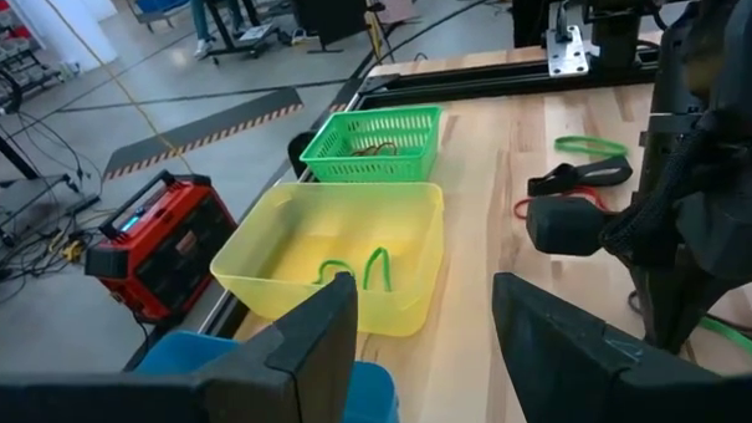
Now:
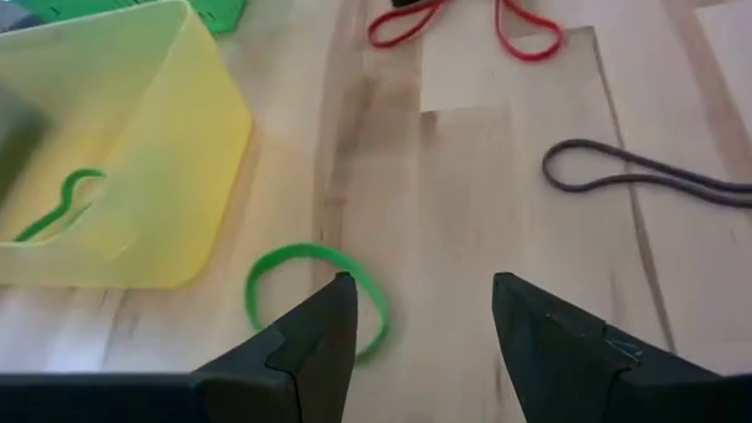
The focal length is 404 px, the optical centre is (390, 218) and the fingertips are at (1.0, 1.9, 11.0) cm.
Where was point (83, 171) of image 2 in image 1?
[331, 260]
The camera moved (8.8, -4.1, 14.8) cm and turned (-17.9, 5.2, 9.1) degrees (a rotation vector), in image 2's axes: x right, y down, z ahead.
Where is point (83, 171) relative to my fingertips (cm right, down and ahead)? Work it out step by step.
In image 1: (331, 260)
Lens distortion: small
Corrected for the turn = (331, 260) rotated by (17.9, -5.2, -9.1) degrees = (289, 145)
Parallax in x = 289 - 83 = 206 px
Pixels from centre = 289 - 390 = -101 px
Depth = (focal length × move right - pixels from centre × move ahead) / parallax = (404 × 8.8 - (-101) × 14.8) / 206 = (3555.2 - (-1494.8)) / 206 = 5050 / 206 = 24.5 cm
Right of the camera ≈ -18.8 cm
Down from the camera ≈ -2.9 cm
From the fingertips = (right, down, depth) - fingertips = (-18.8, -2.9, 24.5) - (1.0, 1.9, 11.0) = (-19.8, -4.8, 13.5) cm
Would closing now pinch that exact spot? no
